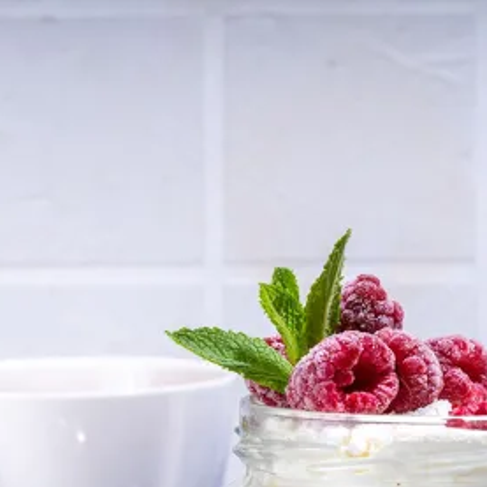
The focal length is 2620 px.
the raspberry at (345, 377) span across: 0.9 inches
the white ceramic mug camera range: 27.0 inches
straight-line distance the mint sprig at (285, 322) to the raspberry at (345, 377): 1.1 inches
